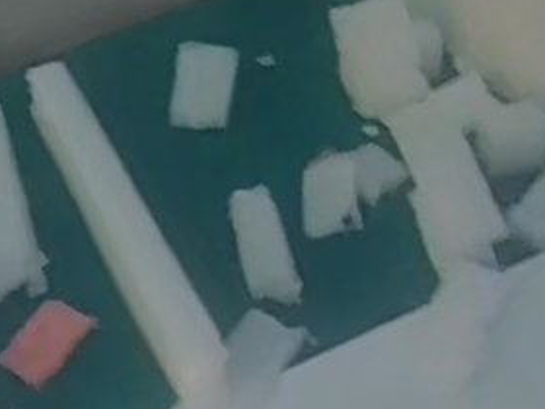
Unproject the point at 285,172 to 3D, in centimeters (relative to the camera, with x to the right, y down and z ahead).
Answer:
(0.7, -1.7, 57.7)

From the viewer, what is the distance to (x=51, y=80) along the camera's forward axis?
61.0cm

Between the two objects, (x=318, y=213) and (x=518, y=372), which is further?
(x=318, y=213)

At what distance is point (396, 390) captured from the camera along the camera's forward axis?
0.473 m

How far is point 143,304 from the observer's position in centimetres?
50.1

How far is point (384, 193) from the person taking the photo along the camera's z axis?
0.558m

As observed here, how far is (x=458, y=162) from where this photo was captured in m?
0.551

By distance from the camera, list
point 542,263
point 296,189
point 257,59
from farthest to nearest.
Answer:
point 257,59
point 296,189
point 542,263

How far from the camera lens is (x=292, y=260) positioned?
0.531 meters

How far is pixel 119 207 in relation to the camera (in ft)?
1.773

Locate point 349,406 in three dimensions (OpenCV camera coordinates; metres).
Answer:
(0.033, 0.086, 0.471)

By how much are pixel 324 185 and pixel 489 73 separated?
118 millimetres

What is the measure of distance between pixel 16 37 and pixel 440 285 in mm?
348

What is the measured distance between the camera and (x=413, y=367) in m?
0.477

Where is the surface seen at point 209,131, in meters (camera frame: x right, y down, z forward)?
(-0.035, -0.040, 0.608)

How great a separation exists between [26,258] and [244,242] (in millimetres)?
111

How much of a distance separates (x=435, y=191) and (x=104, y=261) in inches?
6.57

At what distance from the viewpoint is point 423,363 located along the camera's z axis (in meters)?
0.478

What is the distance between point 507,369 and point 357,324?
76 mm

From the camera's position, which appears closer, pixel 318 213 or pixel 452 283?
pixel 452 283

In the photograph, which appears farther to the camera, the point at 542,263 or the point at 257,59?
the point at 257,59

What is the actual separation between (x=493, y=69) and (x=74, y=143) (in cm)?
23.0

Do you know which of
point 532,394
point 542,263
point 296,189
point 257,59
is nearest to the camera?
point 532,394
